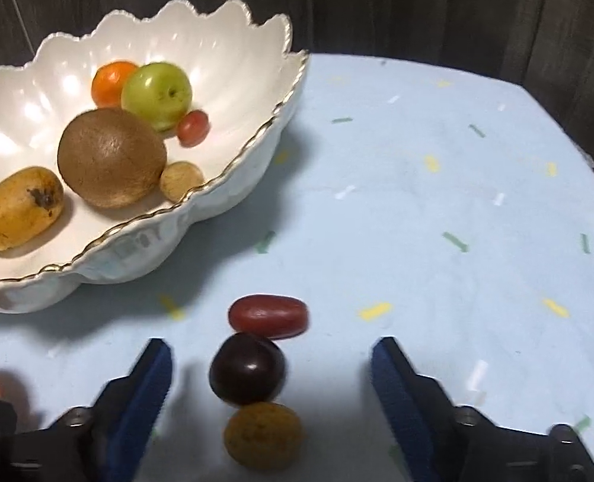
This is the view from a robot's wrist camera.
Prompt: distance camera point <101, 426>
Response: 68 millimetres.

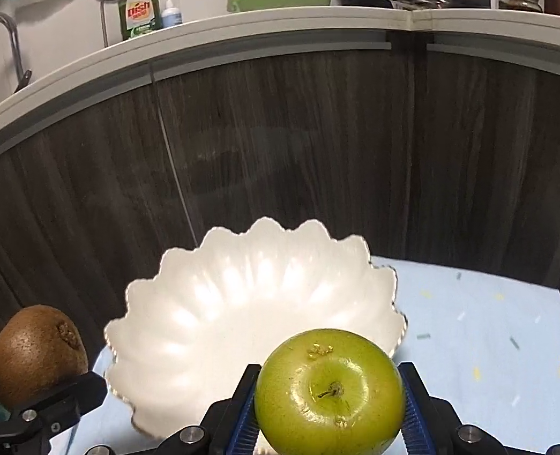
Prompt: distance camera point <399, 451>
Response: 205 millimetres.

